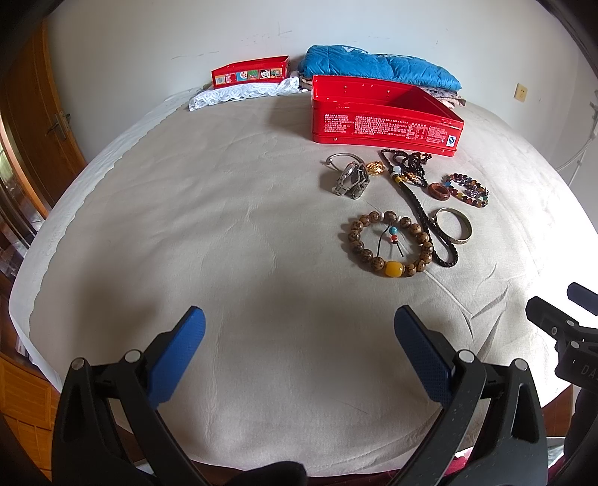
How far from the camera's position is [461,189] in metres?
0.25

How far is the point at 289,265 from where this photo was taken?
0.19m

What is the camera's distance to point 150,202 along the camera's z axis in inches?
9.99

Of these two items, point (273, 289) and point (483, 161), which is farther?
point (483, 161)

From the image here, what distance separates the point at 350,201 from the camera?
234mm

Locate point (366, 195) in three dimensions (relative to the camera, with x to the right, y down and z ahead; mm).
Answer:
(73, -56, 241)

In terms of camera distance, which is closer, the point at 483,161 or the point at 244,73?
the point at 483,161

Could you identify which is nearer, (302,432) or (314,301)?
(302,432)

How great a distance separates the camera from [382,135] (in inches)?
11.67

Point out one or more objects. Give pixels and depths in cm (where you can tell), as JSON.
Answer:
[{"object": "wooden door", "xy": [40, 123]}, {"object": "red stone ring", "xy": [439, 191]}, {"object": "black braided cord necklace", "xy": [412, 199]}, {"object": "folded blue quilt", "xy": [378, 67], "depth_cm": 45.2}, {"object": "metal watch", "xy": [351, 181], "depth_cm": 24.0}, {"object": "open red tin", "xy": [385, 123], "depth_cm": 28.1}]

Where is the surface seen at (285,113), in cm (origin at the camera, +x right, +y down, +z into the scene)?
(-2.8, -26.3, 40.4)

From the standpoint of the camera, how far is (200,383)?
0.13m

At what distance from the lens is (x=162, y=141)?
0.38 m

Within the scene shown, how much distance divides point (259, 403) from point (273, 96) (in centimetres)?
61.8

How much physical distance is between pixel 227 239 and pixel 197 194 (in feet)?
0.30

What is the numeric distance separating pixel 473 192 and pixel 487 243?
0.09 m

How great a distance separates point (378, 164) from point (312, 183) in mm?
90

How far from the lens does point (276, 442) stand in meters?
0.10
